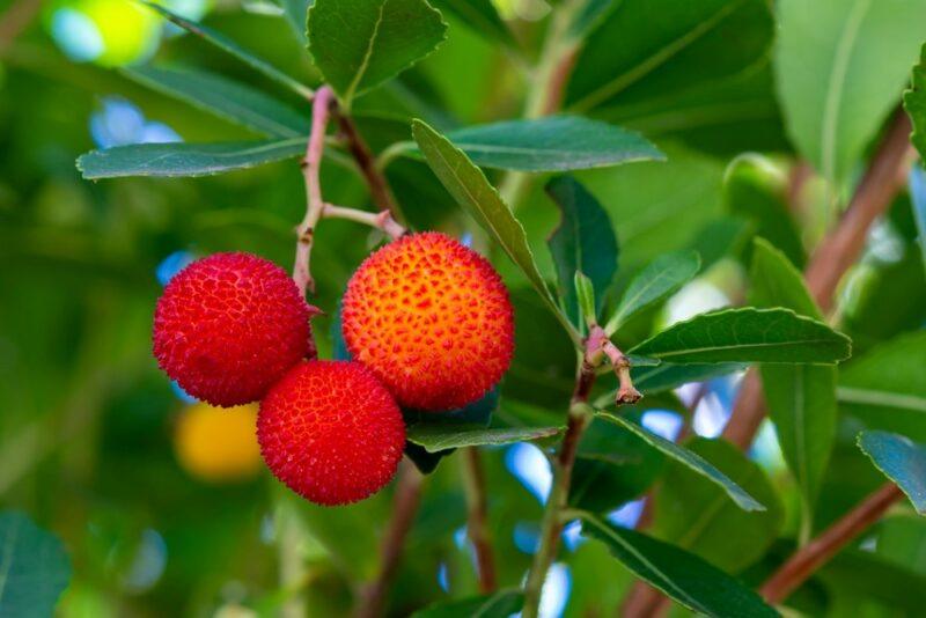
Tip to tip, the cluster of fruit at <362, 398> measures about forty-eight millimetres.
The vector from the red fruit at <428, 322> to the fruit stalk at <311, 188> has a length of thirty-one millimetres.
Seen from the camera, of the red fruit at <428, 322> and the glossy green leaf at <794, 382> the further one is the glossy green leaf.
